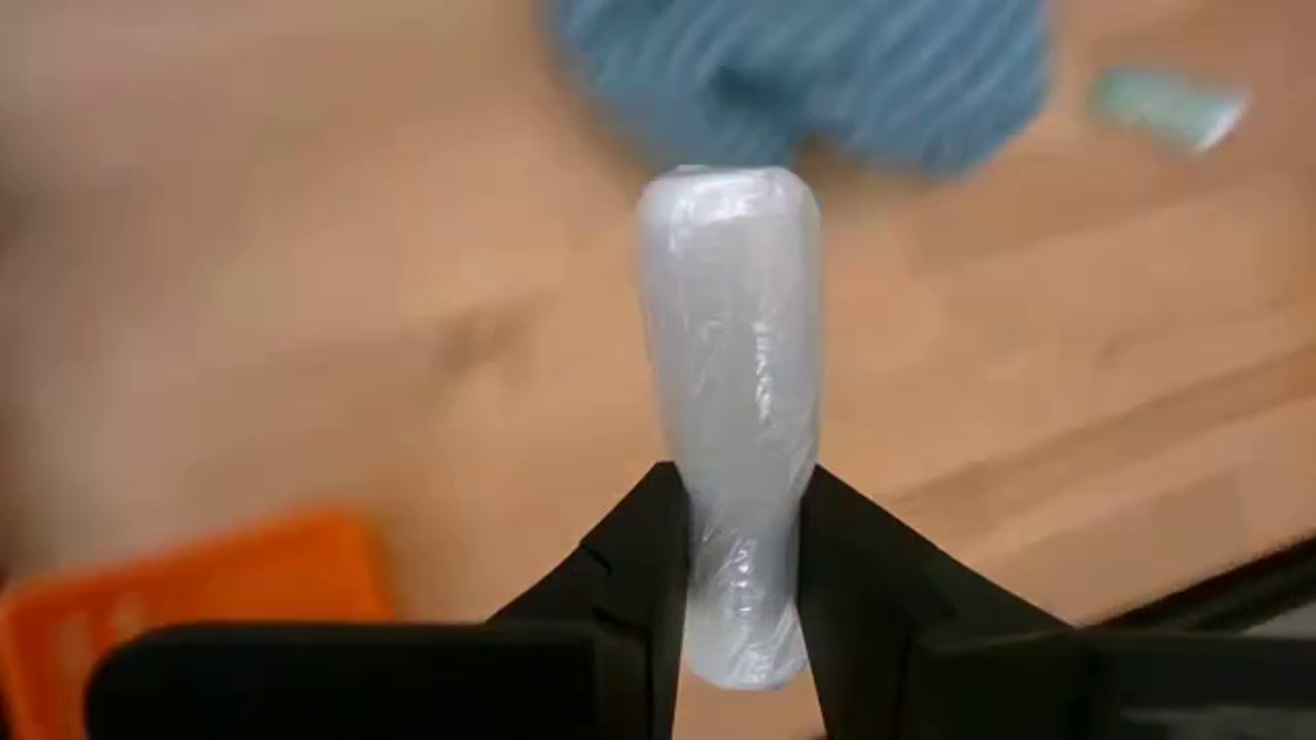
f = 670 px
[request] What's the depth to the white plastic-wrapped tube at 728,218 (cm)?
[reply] 9.1 cm.
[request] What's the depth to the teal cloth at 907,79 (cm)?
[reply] 27.7 cm.
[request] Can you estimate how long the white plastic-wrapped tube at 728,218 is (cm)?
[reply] 7.9 cm.
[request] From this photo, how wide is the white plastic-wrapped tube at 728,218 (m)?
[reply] 0.023 m.
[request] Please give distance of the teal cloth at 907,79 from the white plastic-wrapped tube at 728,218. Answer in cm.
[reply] 23.2 cm.
